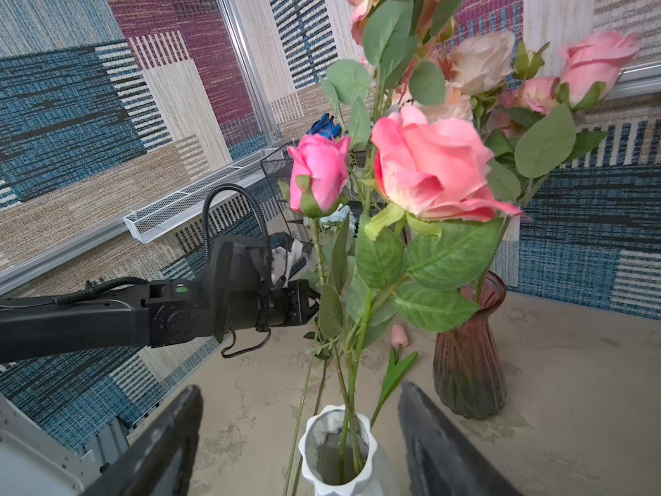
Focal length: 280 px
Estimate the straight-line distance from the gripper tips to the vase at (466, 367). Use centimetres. 41.8 cm.
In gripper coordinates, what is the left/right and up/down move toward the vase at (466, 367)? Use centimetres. Right by 24.3 cm, then down by 24.7 cm.
